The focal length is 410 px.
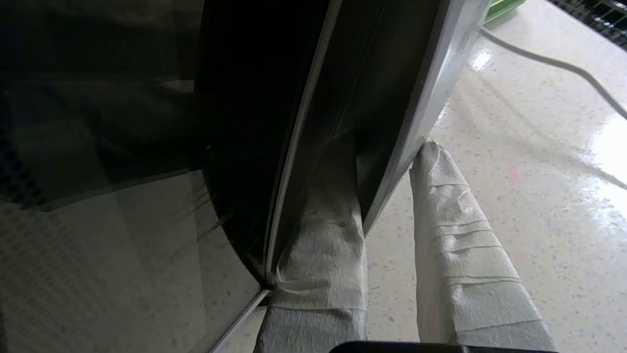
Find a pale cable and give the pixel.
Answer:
[604, 95]

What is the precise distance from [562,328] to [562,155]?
17.9 cm

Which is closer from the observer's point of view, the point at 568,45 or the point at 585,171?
the point at 585,171

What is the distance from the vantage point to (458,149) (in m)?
0.349

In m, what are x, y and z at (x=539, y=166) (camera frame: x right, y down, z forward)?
(0.211, -0.010, 0.359)

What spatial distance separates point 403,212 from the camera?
11.81 inches

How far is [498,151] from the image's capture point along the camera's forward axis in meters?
0.358

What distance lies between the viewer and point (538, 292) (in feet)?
0.929

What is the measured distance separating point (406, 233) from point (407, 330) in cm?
6.9

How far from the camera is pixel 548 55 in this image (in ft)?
1.545

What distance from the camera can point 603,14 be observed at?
2.825ft

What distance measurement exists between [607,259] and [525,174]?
0.096 metres

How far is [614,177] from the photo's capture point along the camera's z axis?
0.374 meters

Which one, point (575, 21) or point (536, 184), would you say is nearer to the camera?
point (536, 184)

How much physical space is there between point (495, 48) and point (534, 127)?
0.121 meters

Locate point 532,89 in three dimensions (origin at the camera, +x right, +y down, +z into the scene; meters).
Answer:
(0.242, -0.096, 0.426)

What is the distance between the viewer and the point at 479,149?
354 mm
